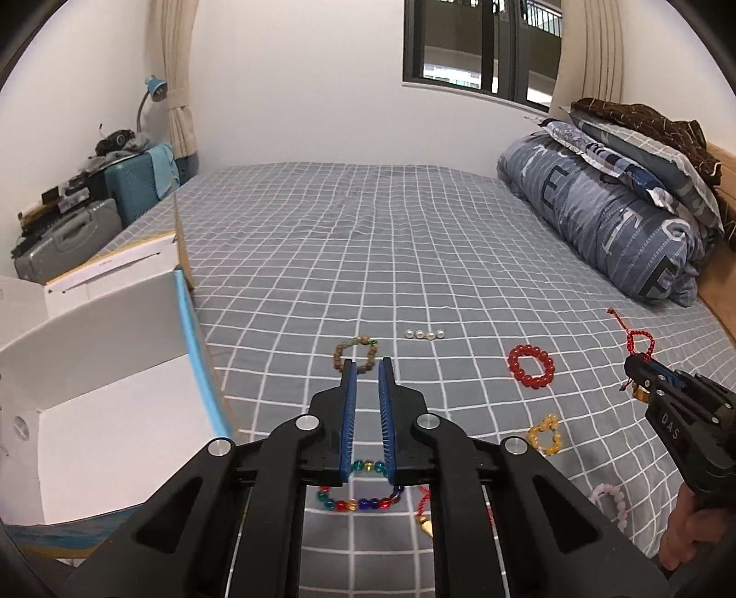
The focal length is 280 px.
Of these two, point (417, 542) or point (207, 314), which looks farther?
point (207, 314)

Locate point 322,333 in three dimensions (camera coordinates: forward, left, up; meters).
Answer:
(0.371, 0.058, -0.041)

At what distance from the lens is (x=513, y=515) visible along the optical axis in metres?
0.04

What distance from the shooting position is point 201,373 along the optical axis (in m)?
0.16

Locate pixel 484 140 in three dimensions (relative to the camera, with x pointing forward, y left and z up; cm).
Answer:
(101.9, -52.4, 71.4)

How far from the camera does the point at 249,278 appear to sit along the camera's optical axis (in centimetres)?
48.4

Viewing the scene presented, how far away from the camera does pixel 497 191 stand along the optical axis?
97.7 cm

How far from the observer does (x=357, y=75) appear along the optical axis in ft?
2.93

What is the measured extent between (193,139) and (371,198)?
92.4 cm

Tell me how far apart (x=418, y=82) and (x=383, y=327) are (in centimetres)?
111.9

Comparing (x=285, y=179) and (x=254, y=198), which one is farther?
(x=285, y=179)

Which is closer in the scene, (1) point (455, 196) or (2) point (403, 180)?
(1) point (455, 196)

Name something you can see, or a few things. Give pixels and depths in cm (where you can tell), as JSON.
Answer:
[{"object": "bed", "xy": [322, 258], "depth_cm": 55.8}, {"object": "multicolour bracelet", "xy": [354, 505]}, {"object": "box", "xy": [115, 368]}]

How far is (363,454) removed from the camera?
23.7 centimetres

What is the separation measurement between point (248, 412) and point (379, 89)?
1.21 meters

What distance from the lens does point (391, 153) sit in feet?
3.58

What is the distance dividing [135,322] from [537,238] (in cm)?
96.6

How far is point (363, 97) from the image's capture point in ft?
3.12
